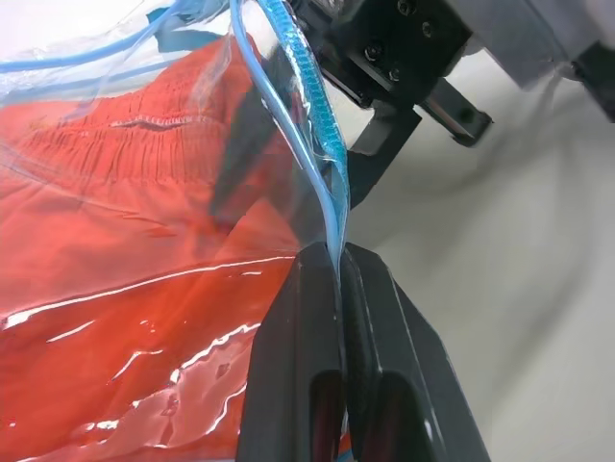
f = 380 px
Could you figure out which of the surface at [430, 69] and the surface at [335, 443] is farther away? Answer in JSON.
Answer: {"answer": "surface at [430, 69]"}
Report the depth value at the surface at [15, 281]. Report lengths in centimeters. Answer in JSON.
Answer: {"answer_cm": 16.5}
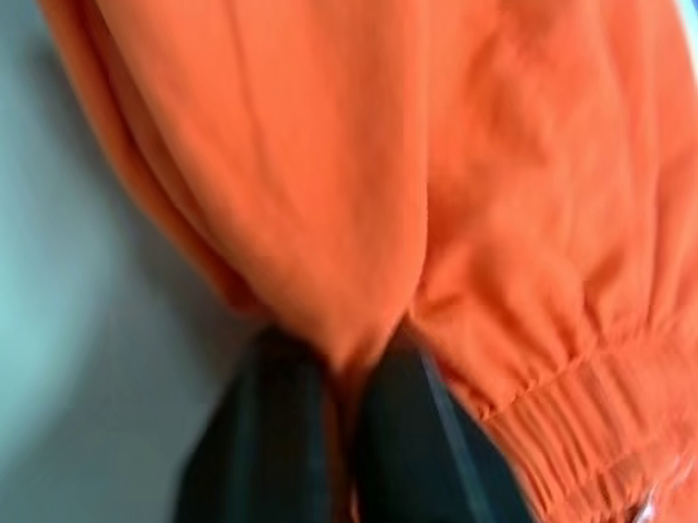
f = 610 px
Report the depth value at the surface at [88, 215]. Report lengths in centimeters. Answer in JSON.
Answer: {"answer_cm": 8.4}
